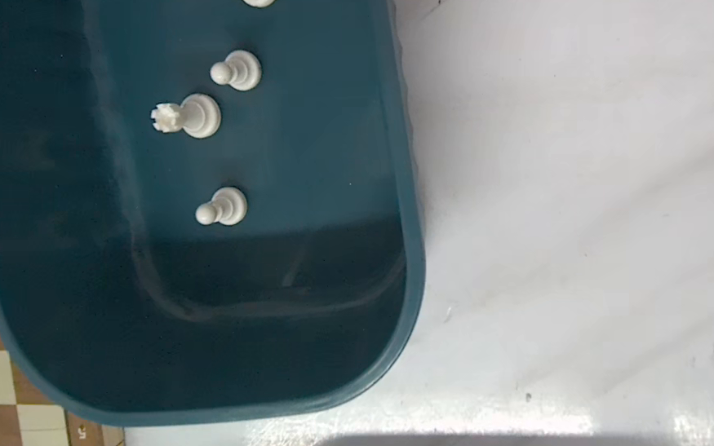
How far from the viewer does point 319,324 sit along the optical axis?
0.829 ft

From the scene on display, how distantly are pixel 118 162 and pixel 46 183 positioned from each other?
3.3cm

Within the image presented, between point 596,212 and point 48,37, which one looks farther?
point 48,37

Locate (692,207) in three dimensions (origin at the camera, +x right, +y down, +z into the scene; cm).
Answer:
(13.7, -0.6, 20.3)

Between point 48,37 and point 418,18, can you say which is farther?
point 48,37

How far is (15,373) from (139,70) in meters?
0.152

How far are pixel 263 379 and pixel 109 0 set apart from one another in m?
0.171

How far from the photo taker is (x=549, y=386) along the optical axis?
23.7cm

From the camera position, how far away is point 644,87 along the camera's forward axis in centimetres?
20.0

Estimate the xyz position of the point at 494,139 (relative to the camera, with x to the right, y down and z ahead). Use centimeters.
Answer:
(5.9, -3.4, 22.3)

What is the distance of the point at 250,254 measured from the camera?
265 mm

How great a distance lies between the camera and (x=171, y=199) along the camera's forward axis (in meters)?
0.272

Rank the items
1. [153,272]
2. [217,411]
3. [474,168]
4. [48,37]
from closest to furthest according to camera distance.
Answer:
[217,411], [474,168], [48,37], [153,272]

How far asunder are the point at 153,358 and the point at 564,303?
17.4 centimetres

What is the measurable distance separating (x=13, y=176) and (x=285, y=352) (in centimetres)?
12.1

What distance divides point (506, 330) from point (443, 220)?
0.054m

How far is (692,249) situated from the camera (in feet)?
0.677

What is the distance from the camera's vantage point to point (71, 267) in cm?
25.3

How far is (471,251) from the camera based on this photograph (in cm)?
23.6

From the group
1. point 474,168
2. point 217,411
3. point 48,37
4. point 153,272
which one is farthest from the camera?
point 153,272

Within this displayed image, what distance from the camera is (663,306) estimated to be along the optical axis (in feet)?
0.703

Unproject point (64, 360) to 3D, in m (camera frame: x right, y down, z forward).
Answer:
(-0.108, 0.048, 0.236)

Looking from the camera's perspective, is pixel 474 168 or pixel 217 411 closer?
pixel 217 411
